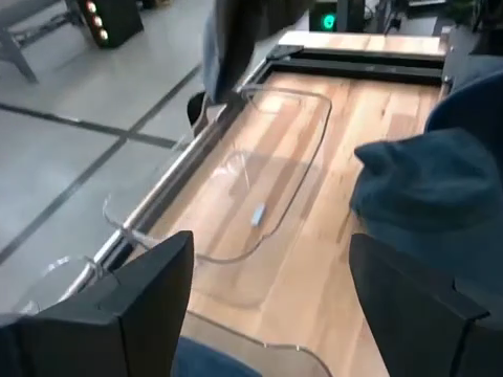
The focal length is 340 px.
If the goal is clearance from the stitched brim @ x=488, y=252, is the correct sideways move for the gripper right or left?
left
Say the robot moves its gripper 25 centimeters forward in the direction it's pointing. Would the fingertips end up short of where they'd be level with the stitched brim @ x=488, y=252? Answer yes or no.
no
